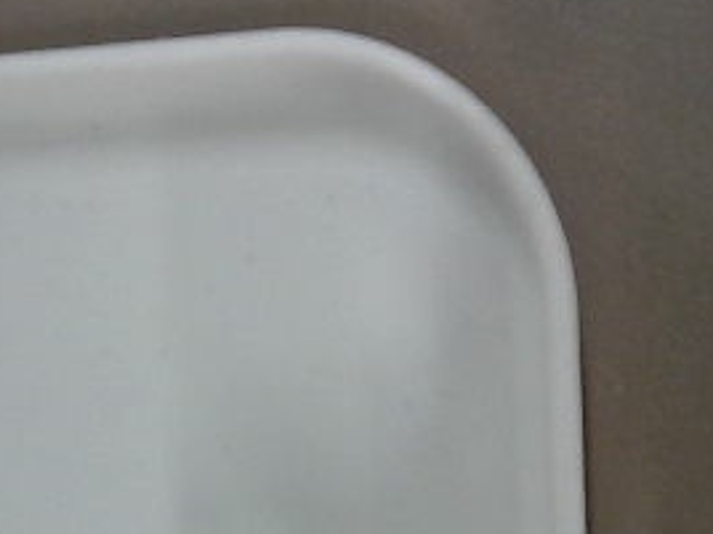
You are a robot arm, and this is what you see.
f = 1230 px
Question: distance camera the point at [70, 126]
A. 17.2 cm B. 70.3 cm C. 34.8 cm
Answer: A

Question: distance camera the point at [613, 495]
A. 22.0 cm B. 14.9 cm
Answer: B

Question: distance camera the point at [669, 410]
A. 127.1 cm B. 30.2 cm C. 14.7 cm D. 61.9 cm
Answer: C

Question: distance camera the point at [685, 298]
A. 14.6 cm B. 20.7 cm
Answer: A

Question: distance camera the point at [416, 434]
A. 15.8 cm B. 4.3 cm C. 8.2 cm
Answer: A

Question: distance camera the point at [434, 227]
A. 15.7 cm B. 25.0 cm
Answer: A

